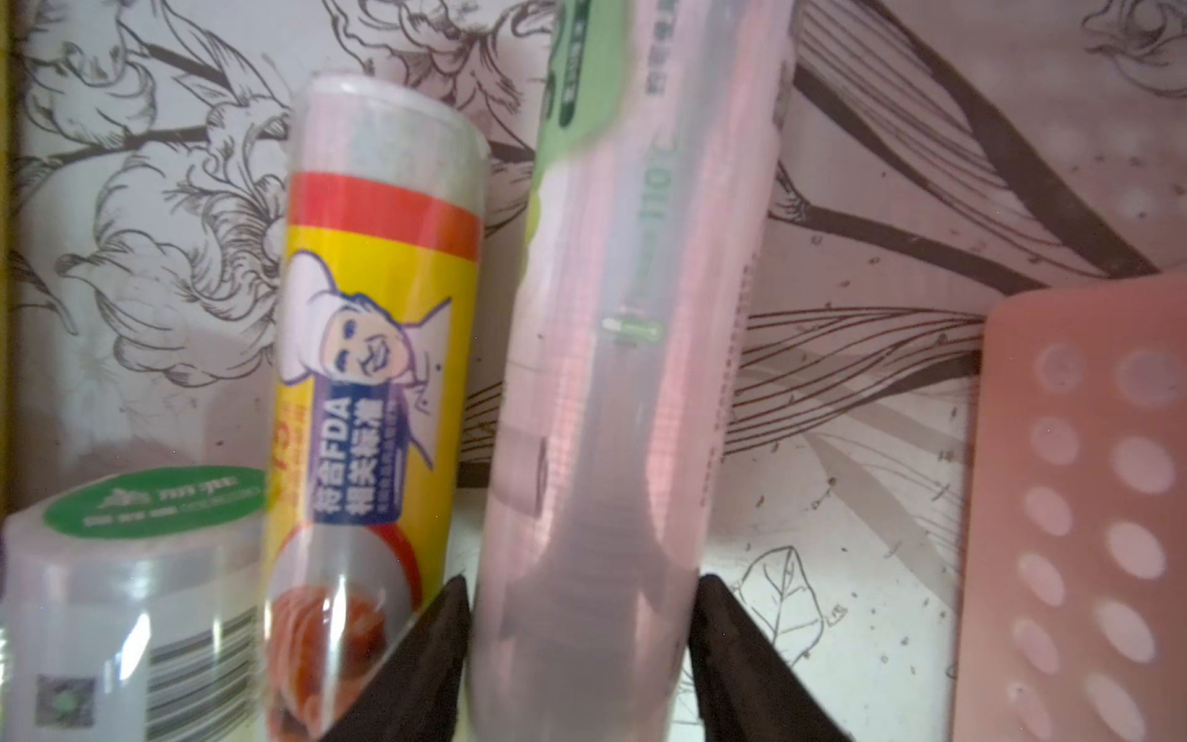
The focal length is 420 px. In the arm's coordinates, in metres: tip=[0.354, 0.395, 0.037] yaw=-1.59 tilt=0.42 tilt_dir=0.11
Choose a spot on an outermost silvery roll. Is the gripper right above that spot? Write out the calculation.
Outermost silvery roll: pixel (669, 78)
Going straight down, the gripper lands at: (585, 602)
Error right in the image ≈ 0.014 m
Error up in the image ≈ 0.094 m
Image right, in the arm's axes = (cos(yaw), sin(yaw)) = (cos(-1.59), sin(-1.59)) = (-0.019, -1.000)
Image up, in the arm's axes = (-sin(yaw), cos(yaw)) = (1.000, -0.019)
Move = error right · image right + error up · image up = 0.014 · (-0.019, -1.000) + 0.094 · (1.000, -0.019) = (0.094, -0.016) m
Target = tip + move = (0.354, 0.395) + (0.094, -0.016) = (0.448, 0.379) m
Length of the move = √(0.094² + (-0.016)²) = 0.095 m
Lined up (within 0.02 m)? 0.095 ≥ 0.02, so no
